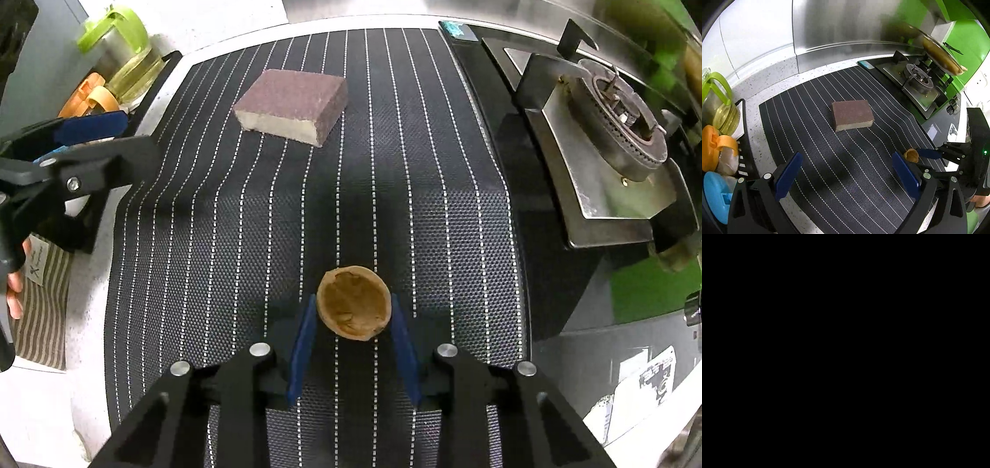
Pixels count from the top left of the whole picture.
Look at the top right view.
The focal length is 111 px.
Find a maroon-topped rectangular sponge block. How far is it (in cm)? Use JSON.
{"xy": [852, 115], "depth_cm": 19.2}
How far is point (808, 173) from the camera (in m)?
0.156
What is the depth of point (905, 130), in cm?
22.3
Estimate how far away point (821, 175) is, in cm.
15.9
